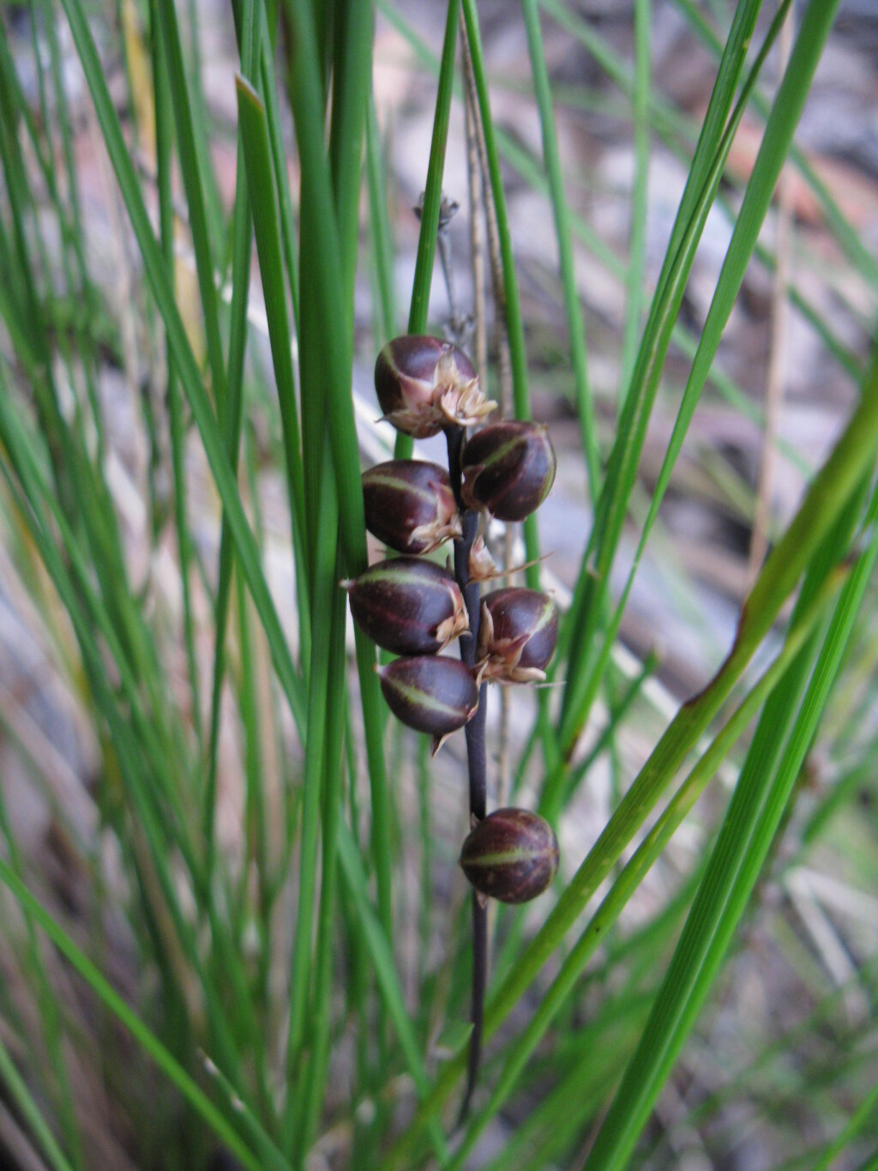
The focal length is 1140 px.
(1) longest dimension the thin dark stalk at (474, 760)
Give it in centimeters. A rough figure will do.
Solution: 6 centimeters end to end.
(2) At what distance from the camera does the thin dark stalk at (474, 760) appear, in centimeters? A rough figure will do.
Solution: Around 10 centimeters.
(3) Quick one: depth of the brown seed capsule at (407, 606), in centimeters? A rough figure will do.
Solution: It's 8 centimeters away.
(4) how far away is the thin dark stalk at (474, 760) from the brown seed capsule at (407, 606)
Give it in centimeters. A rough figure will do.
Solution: Around 2 centimeters, point to point.
